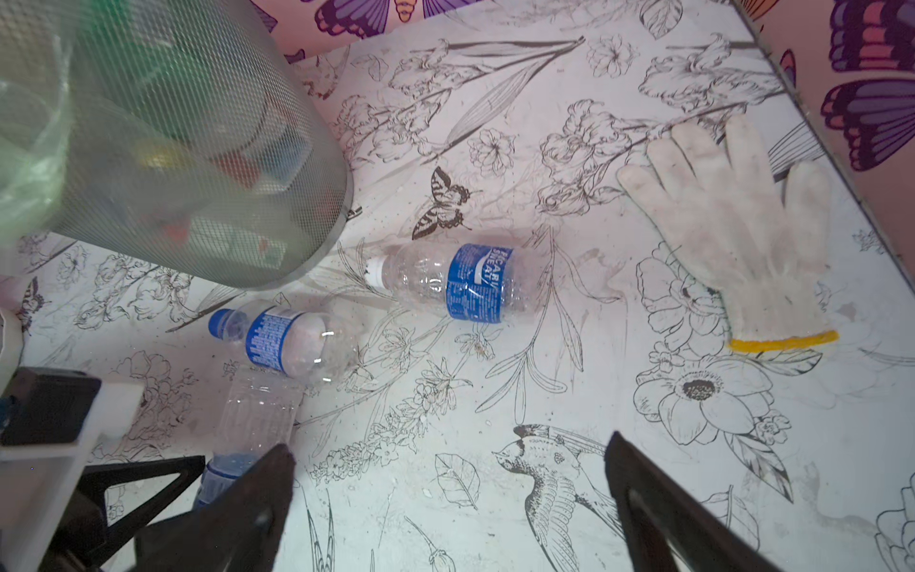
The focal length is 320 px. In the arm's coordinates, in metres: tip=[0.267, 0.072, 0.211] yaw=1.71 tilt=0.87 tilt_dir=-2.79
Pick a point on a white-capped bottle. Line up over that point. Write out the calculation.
White-capped bottle: pixel (474, 282)
Where the gripper would land: (506, 434)
Gap right in the image ≈ -0.014 m
Gap up in the image ≈ 0.108 m
Image right, in the arm's axes = (cos(yaw), sin(yaw)) = (cos(1.71), sin(1.71)) = (-0.139, 0.990)
Image up, in the arm's axes = (-sin(yaw), cos(yaw)) = (-0.990, -0.139)
Move = gap right × image right + gap up × image up = -0.014 × (-0.139, 0.990) + 0.108 × (-0.990, -0.139) = (-0.105, -0.029) m
Target = tip + move = (0.267, 0.072) + (-0.105, -0.029) = (0.162, 0.043) m
Distance to move = √((-0.105)² + (-0.029)²) = 0.109 m
Already lined up (within 0.02 m)? 0.109 ≥ 0.02, so no
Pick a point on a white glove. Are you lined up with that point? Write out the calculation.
White glove: pixel (733, 222)
Where the gripper would land: (506, 434)
Gap right in the image ≈ 0.212 m
Gap up in the image ≈ 0.166 m
Image right, in the arm's axes = (cos(yaw), sin(yaw)) = (cos(1.71), sin(1.71)) = (-0.139, 0.990)
Image up, in the arm's axes = (-sin(yaw), cos(yaw)) = (-0.990, -0.139)
Move = gap right × image right + gap up × image up = 0.212 × (-0.139, 0.990) + 0.166 × (-0.990, -0.139) = (-0.194, 0.187) m
Target = tip + move = (0.267, 0.072) + (-0.194, 0.187) = (0.073, 0.259) m
Distance to move = √((-0.194)² + 0.187²) = 0.269 m
Lined up (within 0.02 m)? 0.269 ≥ 0.02, so no
